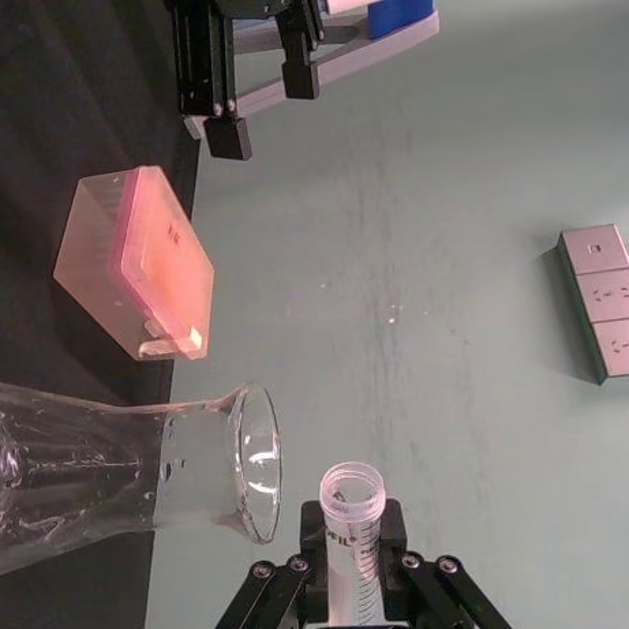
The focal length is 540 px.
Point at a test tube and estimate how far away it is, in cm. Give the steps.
Position in the image: (351, 487)
Edge pixels: (326, 544), (378, 544)
Size in pixels = 378 - 326 = 52 px
Physical size: about 1.4 cm
Depth = focal length * physical size / size in pixels = 540 * 1.4 / 52 = 14.5 cm
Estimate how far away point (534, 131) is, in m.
1.011
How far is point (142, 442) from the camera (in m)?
0.140
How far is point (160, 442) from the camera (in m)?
0.139
